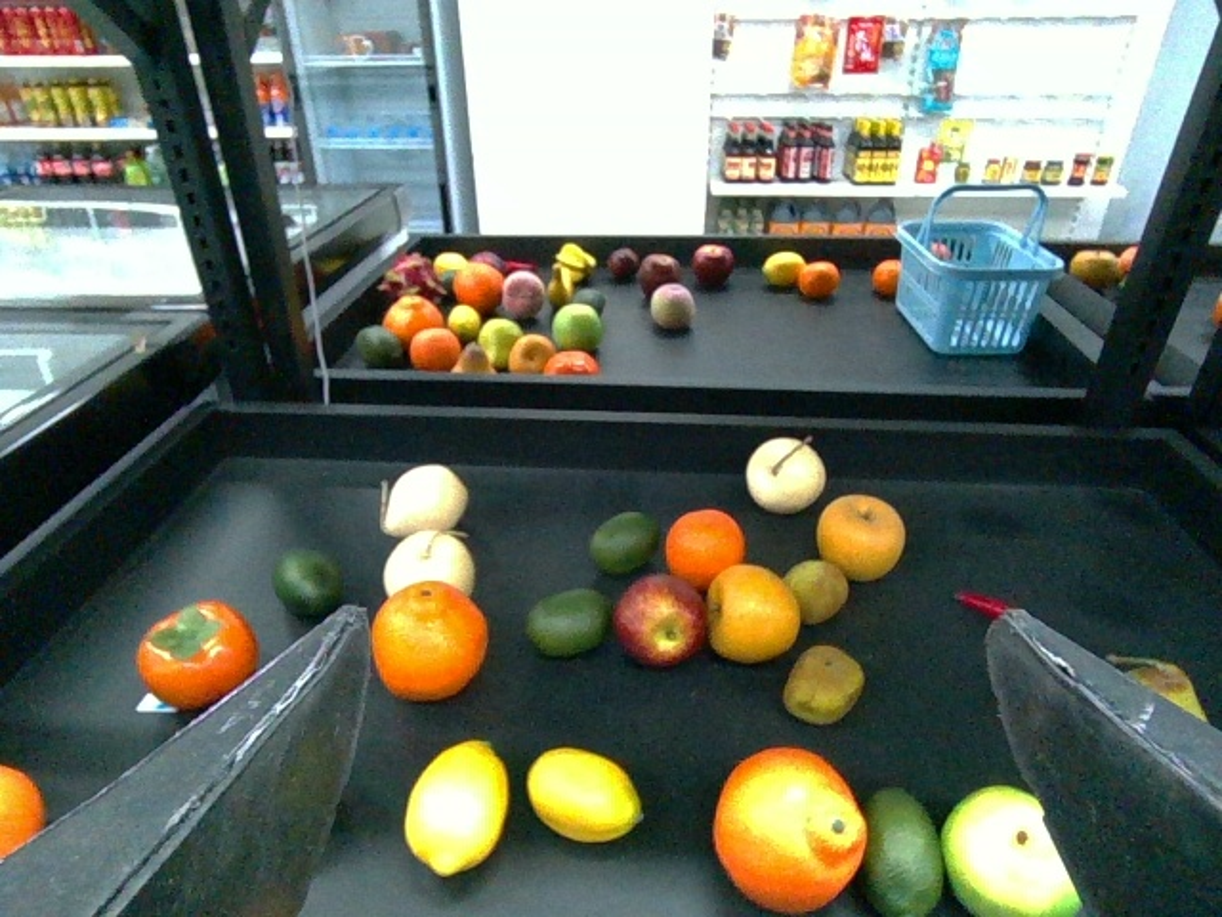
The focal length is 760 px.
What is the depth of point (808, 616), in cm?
69.4
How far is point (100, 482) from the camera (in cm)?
81.0
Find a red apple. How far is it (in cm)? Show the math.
Location: (663, 621)
Edges: (659, 574), (659, 667)
Size in the image = 667 − 574 = 93 px
Physical size ≈ 7.9 cm
Distance from the camera = focal length × physical size ÷ size in the image = 760 × 7.9 ÷ 93 = 64.6 cm
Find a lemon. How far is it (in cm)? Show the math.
Location: (585, 795)
Edges: (542, 755), (623, 836)
Size in the image = √((623 − 542)² + (836 − 755)²) = 115 px
Physical size ≈ 7.8 cm
Distance from the camera = focal length × physical size ÷ size in the image = 760 × 7.8 ÷ 115 = 51.5 cm
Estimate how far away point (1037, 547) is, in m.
0.80
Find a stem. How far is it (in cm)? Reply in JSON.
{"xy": [799, 447], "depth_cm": 84.0}
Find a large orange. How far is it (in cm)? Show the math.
Location: (791, 826)
Edges: (723, 869), (851, 792)
Size in the image = √((851 − 723)² + (869 − 792)²) = 149 px
Physical size ≈ 9.4 cm
Distance from the camera = focal length × physical size ÷ size in the image = 760 × 9.4 ÷ 149 = 47.9 cm
